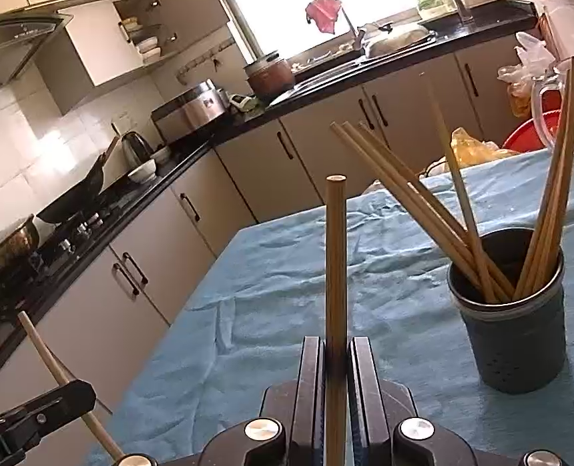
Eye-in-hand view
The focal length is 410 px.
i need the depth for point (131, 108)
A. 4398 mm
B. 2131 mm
B
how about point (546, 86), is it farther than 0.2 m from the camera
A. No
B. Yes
B
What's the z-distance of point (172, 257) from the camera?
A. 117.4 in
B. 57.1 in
B
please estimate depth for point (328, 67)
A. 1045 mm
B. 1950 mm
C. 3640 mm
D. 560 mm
B
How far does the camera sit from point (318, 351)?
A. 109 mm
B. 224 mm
A
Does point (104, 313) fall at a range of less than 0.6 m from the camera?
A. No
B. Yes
A
